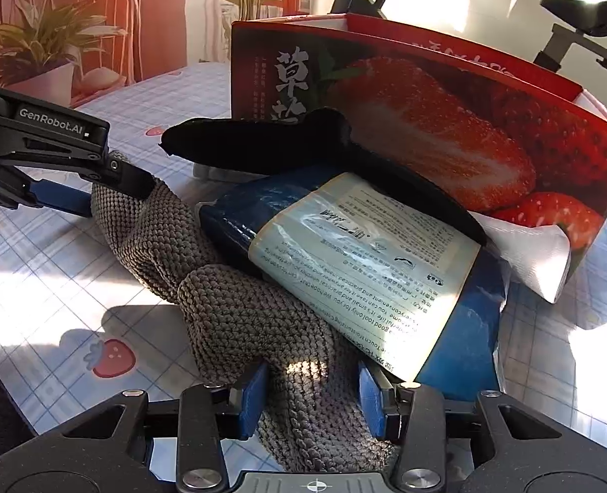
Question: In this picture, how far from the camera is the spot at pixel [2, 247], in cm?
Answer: approximately 23.0 centimetres

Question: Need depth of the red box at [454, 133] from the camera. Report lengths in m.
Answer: approximately 0.218 metres

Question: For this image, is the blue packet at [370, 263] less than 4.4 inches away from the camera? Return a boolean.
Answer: false

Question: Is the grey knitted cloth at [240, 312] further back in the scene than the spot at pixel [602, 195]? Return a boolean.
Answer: false

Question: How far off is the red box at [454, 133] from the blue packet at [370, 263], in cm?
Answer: approximately 12.2 centimetres

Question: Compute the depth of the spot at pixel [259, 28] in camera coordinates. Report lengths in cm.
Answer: approximately 24.4 centimetres

